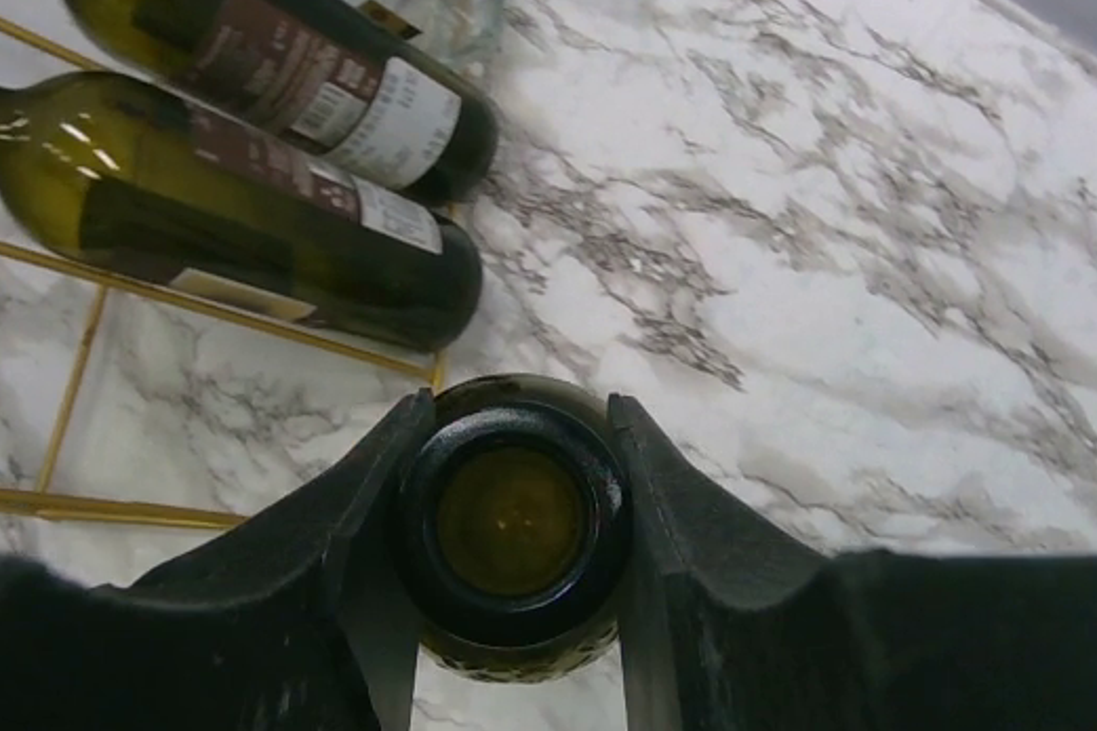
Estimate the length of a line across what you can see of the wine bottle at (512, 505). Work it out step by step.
Real size ≈ 4.6 cm
Edge pixels: (512, 376), (512, 679)
Size in the image = 679 − 376 = 303 px
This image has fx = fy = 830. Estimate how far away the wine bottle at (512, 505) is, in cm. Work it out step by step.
Distance from the camera = focal length × real size / size in the image = 830 × 4.6 / 303 = 12.6 cm
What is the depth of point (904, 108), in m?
0.521
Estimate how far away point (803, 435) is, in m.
0.449
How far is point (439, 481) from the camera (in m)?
0.123
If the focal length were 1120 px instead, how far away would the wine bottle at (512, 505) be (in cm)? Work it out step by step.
Distance from the camera = focal length × real size / size in the image = 1120 × 4.6 / 303 = 17.0 cm
